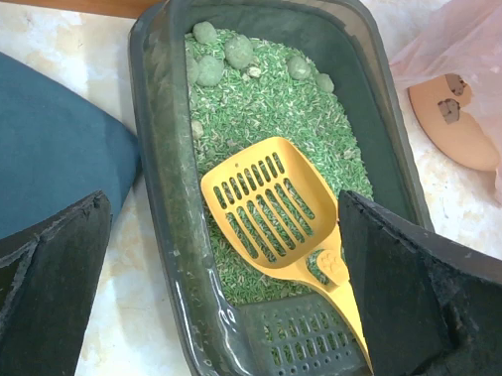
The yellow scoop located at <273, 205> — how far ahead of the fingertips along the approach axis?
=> About 4.3 inches, forward only.
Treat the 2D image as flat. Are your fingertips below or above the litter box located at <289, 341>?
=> The fingertips appear above the litter box located at <289, 341> in the 2D image.
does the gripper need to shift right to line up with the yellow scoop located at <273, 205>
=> yes
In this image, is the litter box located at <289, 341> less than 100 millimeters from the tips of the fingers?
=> no
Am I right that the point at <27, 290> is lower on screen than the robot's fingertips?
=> Yes.
